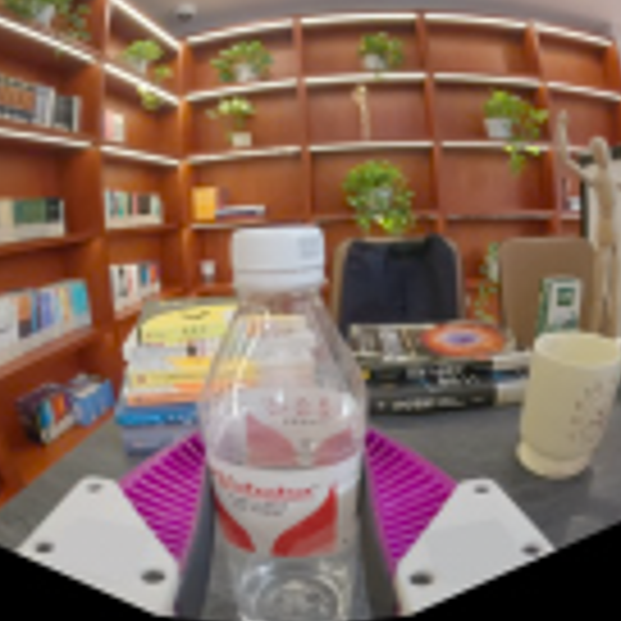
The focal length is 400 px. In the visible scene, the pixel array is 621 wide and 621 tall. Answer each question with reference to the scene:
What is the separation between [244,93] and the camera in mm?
2291

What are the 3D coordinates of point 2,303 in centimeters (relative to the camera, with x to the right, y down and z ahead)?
(-114.9, 0.8, 116.9)

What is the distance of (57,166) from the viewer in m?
1.577

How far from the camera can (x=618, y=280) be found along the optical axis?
1.408ft

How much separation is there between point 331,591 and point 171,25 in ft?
9.908

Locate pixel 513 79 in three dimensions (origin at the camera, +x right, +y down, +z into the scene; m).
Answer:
(1.292, -1.369, 1.919)

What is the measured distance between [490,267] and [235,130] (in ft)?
6.098

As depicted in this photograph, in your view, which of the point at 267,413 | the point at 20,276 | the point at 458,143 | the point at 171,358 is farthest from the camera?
the point at 458,143

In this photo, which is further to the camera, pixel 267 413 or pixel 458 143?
pixel 458 143

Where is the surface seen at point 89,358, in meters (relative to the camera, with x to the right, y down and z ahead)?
(-1.114, 0.269, 1.802)

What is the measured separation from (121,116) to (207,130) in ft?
2.341

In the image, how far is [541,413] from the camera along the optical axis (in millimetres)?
284

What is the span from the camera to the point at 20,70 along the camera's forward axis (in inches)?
45.77

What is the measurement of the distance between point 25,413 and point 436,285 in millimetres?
1653

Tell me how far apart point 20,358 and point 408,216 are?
203.4 centimetres

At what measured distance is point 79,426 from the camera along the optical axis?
60.73 inches

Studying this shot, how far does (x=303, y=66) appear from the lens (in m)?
2.251

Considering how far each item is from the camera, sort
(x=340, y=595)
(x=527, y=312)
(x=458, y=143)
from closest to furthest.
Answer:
1. (x=340, y=595)
2. (x=527, y=312)
3. (x=458, y=143)

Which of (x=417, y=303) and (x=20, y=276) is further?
(x=20, y=276)

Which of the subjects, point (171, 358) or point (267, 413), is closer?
point (267, 413)

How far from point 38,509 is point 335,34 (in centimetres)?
278.7

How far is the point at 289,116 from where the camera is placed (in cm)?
236.1

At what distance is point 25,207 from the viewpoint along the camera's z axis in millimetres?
1309
